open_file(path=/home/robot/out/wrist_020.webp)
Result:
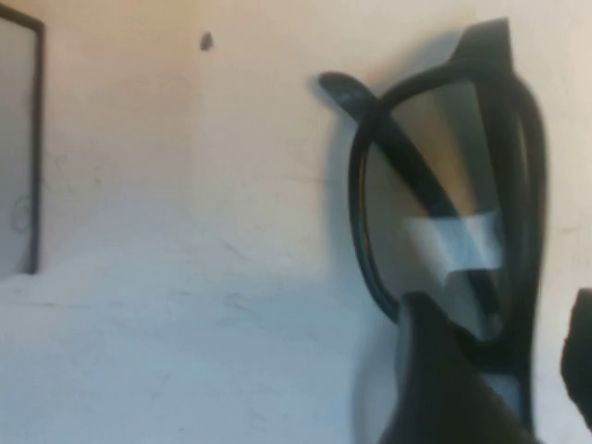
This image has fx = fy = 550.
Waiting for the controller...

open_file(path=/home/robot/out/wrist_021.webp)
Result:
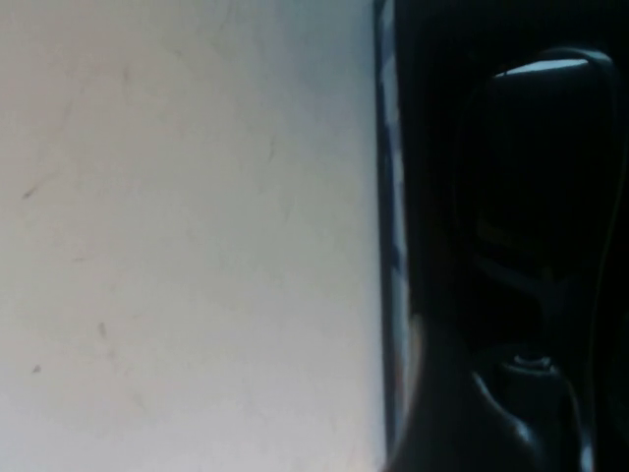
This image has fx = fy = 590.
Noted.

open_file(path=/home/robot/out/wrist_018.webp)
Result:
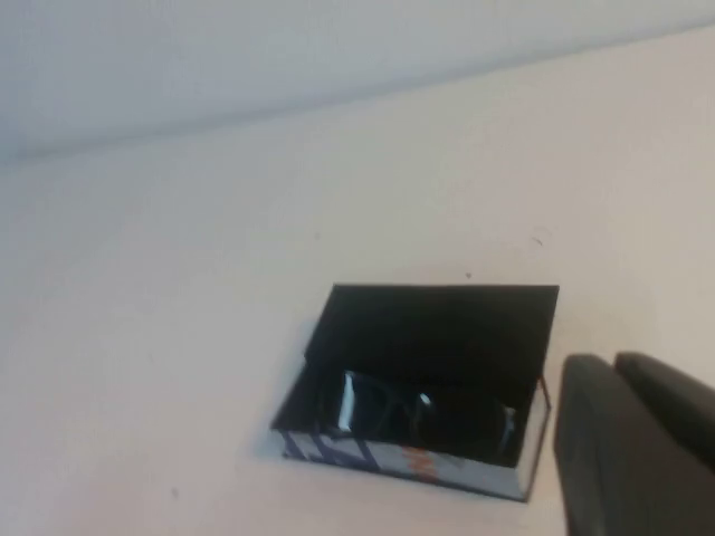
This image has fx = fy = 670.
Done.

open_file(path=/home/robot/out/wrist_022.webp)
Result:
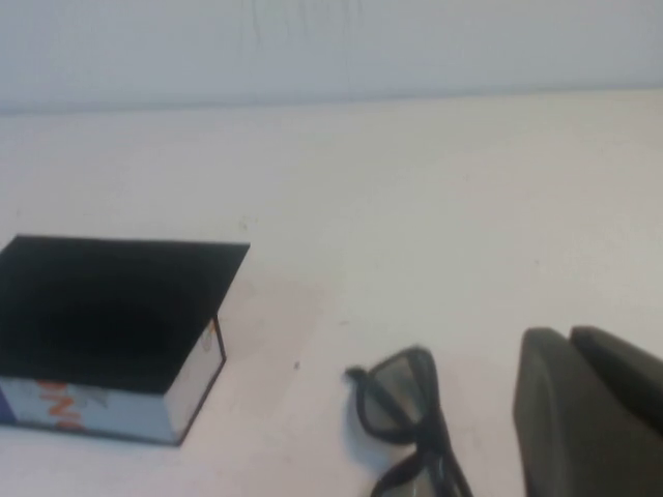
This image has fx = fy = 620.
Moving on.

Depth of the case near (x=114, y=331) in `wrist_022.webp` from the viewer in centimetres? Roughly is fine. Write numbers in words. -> thirty-three centimetres
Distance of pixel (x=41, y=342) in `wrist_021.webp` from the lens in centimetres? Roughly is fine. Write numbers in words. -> nineteen centimetres
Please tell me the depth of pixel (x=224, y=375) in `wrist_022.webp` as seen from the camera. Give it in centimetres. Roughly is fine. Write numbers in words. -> thirty-six centimetres
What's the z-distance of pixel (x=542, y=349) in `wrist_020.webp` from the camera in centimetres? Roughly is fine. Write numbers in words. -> fifteen centimetres
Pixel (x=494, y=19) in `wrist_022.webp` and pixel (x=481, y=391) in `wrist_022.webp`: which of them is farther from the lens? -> pixel (x=494, y=19) in `wrist_022.webp`
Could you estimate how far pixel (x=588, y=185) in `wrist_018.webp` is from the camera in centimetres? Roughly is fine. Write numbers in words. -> fifty-six centimetres
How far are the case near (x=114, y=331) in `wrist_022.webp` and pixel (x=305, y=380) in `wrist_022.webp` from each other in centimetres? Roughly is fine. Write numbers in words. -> eleven centimetres
